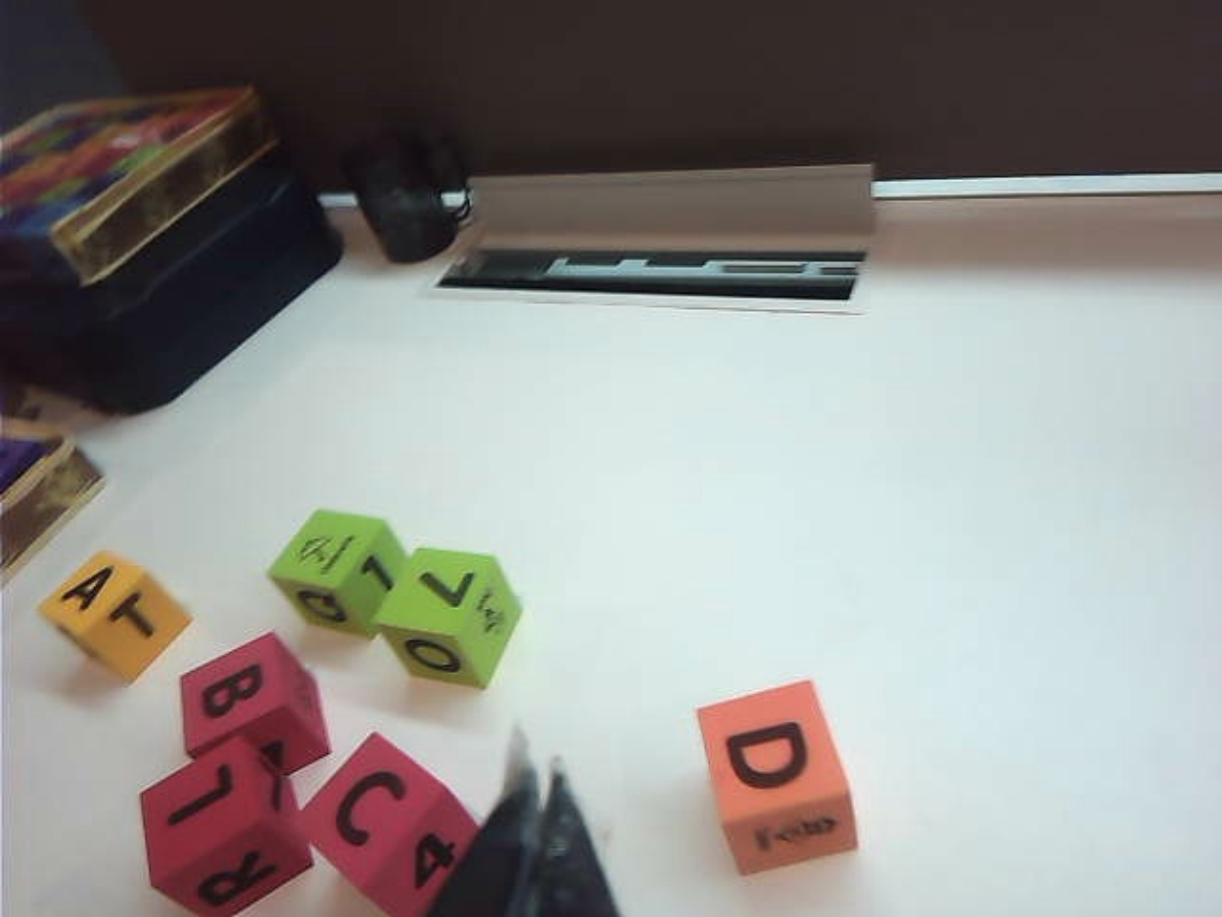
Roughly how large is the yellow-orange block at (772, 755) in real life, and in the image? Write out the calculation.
Actual size ~ 6.9 cm
Endpoints: (758, 693), (798, 861)
Apparent size = sqrt((798 - 758)**2 + (861 - 693)**2) = 173 px
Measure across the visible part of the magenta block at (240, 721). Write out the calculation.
Actual size ~ 7.0 cm
Endpoints: (185, 749), (315, 684)
Apparent size = sqrt((315 - 185)**2 + (749 - 684)**2) = 145 px
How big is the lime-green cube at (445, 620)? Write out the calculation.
Actual size ~ 7.1 cm
Endpoints: (421, 675), (476, 555)
Apparent size = sqrt((476 - 421)**2 + (675 - 555)**2) = 132 px
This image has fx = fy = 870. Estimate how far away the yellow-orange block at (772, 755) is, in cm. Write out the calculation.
Depth = focal length * actual size / apparent size = 870 * 6.9 / 173 = 34.7 cm
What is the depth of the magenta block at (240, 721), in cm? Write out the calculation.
Depth = focal length * actual size / apparent size = 870 * 7.0 / 145 = 42.0 cm
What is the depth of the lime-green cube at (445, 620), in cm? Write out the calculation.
Depth = focal length * actual size / apparent size = 870 * 7.1 / 132 = 46.8 cm
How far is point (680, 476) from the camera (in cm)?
54.2
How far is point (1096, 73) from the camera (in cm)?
57.7
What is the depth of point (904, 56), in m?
0.61
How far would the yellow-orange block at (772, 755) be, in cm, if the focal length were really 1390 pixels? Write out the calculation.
Depth = focal length * actual size / apparent size = 1390 * 6.9 / 173 = 55.4 cm
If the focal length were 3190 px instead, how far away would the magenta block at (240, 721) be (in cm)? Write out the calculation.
Depth = focal length * actual size / apparent size = 3190 * 7.0 / 145 = 154.0 cm
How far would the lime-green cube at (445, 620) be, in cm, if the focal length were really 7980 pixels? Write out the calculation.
Depth = focal length * actual size / apparent size = 7980 * 7.1 / 132 = 429.2 cm
